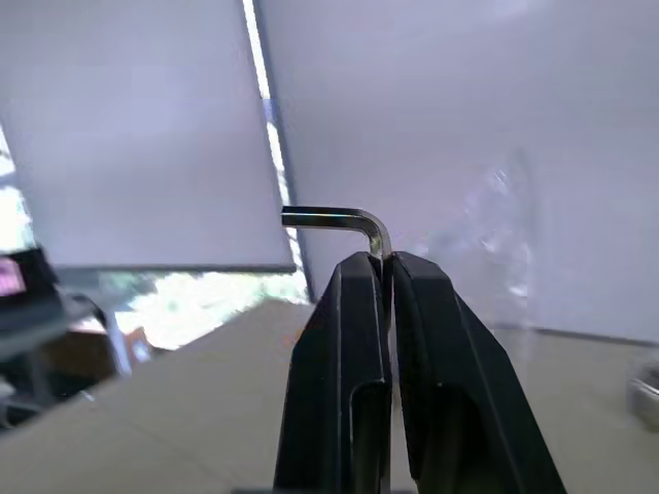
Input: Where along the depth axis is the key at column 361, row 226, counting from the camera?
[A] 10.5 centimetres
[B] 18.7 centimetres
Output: [A] 10.5 centimetres
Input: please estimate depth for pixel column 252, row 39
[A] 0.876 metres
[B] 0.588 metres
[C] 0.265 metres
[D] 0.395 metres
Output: [A] 0.876 metres
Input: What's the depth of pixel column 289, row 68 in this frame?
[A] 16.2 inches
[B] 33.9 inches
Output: [B] 33.9 inches
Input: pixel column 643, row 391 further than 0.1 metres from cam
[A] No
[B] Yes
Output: [B] Yes
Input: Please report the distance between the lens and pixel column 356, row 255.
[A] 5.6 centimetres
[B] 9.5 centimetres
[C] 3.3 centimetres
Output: [B] 9.5 centimetres
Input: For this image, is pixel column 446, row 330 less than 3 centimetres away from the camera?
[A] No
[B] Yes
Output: [A] No
